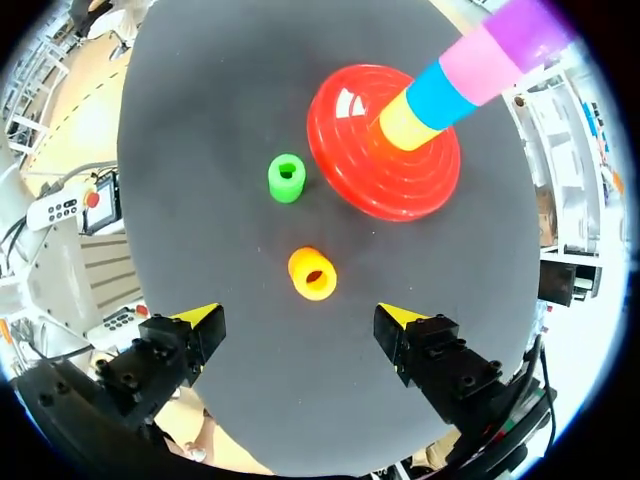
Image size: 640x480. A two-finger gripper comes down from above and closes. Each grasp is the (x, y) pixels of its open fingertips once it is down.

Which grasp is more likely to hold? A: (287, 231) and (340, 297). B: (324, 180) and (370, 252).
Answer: A

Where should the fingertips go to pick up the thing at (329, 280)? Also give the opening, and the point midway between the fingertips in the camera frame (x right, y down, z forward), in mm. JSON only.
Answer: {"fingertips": [[281, 285], [337, 252]], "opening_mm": 49, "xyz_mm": [2, 27, 159]}

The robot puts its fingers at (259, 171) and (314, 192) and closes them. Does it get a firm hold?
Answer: Yes

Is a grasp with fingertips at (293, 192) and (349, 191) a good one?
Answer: No

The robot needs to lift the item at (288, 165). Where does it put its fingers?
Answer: [[257, 183], [315, 184]]

